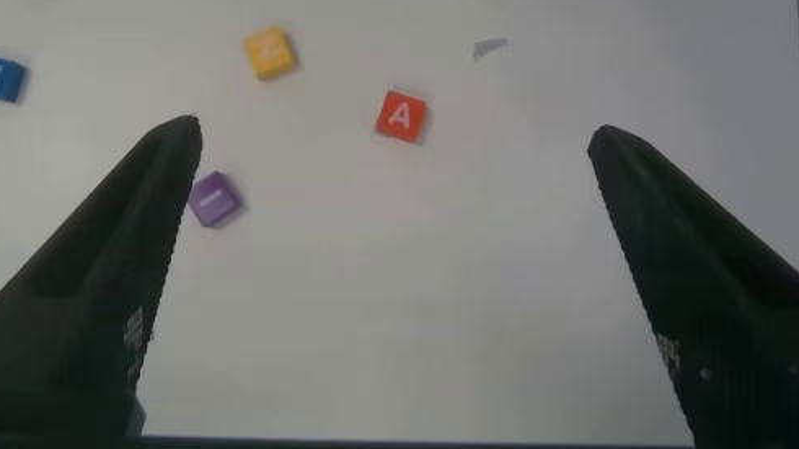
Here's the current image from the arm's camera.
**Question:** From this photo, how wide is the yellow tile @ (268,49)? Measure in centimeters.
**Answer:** 3.0

